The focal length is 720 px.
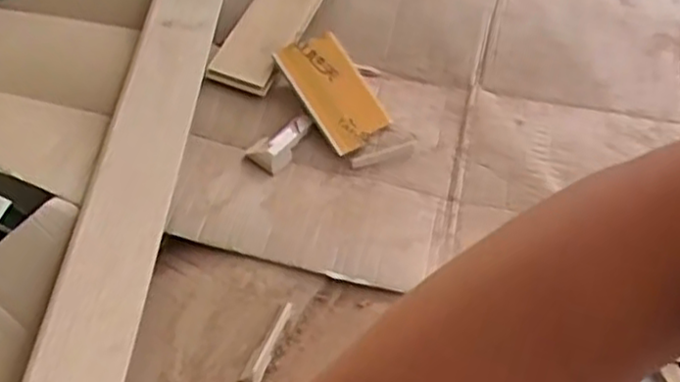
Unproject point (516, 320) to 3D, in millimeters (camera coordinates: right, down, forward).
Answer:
(62, 46, 253)

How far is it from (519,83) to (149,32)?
35.7 cm

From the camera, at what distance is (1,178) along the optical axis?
1.849ft

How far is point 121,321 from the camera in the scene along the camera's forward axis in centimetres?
51.2

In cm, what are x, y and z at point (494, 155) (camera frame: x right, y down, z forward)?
(14.0, -3.3, 65.6)

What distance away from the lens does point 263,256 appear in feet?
1.903

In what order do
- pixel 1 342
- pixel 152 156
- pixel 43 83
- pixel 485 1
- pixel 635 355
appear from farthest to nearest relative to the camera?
pixel 485 1, pixel 43 83, pixel 152 156, pixel 1 342, pixel 635 355

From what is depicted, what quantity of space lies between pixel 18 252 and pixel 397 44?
40.1cm

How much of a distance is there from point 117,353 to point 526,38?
489 millimetres

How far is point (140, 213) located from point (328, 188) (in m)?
0.160

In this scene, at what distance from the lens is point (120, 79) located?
669mm

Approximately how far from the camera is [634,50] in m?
0.710

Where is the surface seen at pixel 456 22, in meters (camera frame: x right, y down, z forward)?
(0.120, -0.174, 0.744)

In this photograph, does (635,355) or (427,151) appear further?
(427,151)

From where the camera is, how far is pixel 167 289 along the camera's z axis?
0.571 metres

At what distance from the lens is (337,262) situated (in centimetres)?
58.2

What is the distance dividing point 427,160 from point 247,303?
20.9 cm

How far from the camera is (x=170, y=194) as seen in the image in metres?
0.593

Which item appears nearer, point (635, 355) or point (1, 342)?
point (635, 355)

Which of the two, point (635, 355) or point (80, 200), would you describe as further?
point (80, 200)

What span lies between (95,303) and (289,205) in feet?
0.579

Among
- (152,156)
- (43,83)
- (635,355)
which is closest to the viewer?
(635,355)

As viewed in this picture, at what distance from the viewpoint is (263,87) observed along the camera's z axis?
656mm
